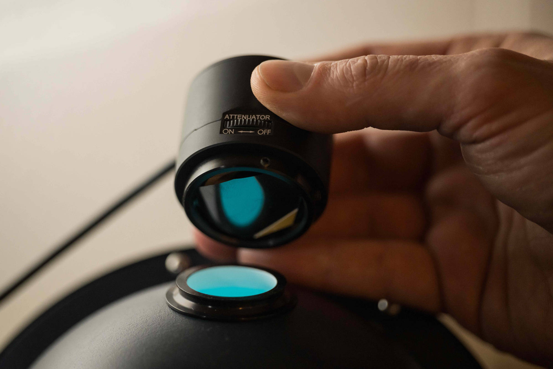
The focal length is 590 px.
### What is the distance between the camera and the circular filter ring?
18.1 centimetres

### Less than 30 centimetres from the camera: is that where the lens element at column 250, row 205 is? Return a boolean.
true

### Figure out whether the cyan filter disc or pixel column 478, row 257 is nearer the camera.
the cyan filter disc

